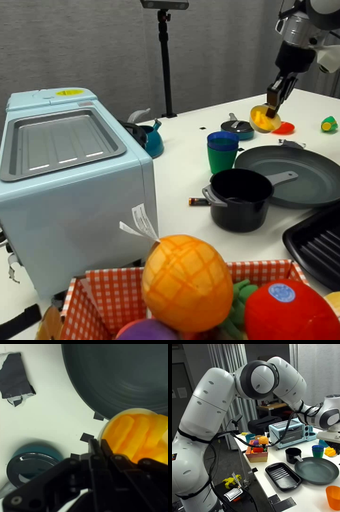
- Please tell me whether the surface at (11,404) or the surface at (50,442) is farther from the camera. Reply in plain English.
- Looks like the surface at (50,442).
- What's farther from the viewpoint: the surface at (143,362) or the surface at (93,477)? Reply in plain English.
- The surface at (143,362).
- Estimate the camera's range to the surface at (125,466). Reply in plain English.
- The camera is 0.119 m from the surface at (125,466).
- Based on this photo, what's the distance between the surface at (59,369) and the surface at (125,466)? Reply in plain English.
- ~0.182 m
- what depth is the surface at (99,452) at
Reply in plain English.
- Its depth is about 0.140 m.
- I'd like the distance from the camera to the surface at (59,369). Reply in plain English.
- Depth: 0.248 m.
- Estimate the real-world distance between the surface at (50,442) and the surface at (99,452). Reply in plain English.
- Just about 0.190 m.
